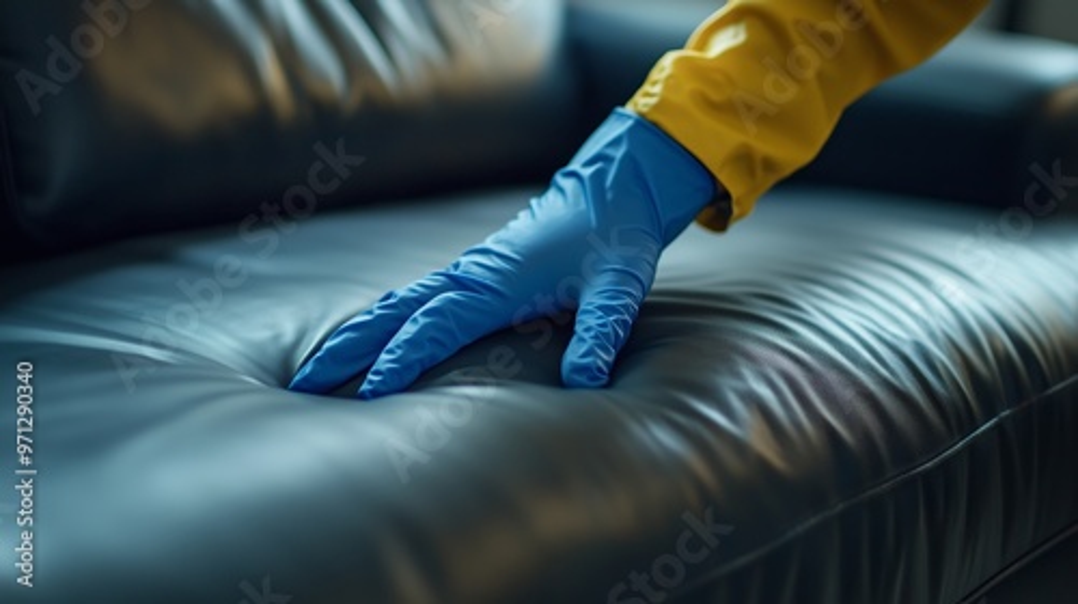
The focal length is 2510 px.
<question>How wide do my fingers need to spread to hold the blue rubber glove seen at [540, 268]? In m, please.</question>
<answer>about 0.081 meters</answer>
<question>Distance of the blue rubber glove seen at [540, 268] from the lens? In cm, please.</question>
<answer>about 110.3 centimeters</answer>
